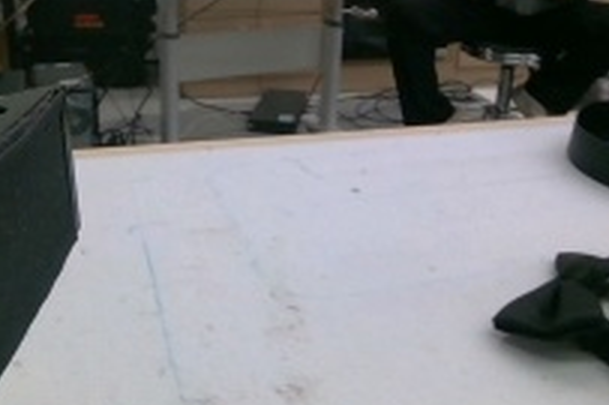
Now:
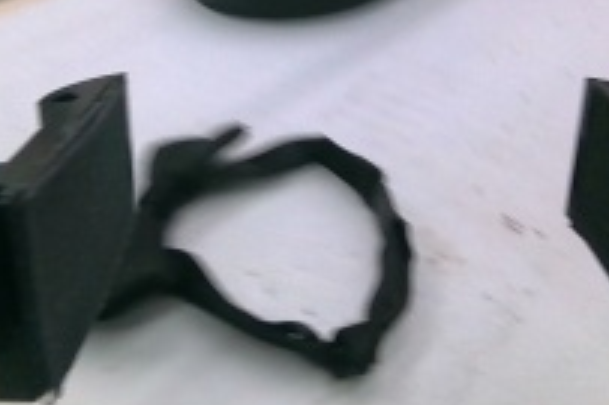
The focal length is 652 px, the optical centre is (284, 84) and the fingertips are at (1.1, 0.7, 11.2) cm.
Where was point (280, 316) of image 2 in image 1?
out of view
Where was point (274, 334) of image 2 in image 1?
out of view
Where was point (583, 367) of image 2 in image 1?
out of view
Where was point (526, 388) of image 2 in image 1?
out of view
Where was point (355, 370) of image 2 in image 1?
out of view
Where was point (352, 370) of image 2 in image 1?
out of view
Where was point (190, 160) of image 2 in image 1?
[597, 267]
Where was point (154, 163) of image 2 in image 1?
[558, 262]
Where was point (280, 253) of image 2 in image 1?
out of view
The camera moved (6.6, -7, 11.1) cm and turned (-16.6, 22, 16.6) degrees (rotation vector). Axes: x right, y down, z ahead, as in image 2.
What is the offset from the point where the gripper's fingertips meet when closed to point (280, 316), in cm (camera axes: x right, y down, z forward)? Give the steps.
Match in image 1: out of view, so can't triangulate
Depth ~ 20.8 cm
Right of the camera = (x - centre x) * depth / focal length = (280 - 284) * 20.8 / 652 = -0.1 cm
Down from the camera = (y - centre y) * depth / focal length = (316 - 84) * 20.8 / 652 = 7.4 cm
From the fingertips = (right, down, depth) - fingertips = (-0.1, 7.4, 20.8) - (1.1, 0.7, 11.2) = (-1.2, 6.7, 9.6) cm
Between the fingers? no
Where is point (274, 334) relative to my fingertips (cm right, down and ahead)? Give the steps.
Match in image 1: out of view, so can't triangulate
Depth ~ 19.5 cm
Right of the camera = (x - centre x) * depth / focal length = (274 - 284) * 19.5 / 652 = -0.3 cm
Down from the camera = (y - centre y) * depth / focal length = (334 - 84) * 19.5 / 652 = 7.5 cm
From the fingertips = (right, down, depth) - fingertips = (-0.3, 7.5, 19.5) - (1.1, 0.7, 11.2) = (-1.4, 6.8, 8.3) cm
Between the fingers? no
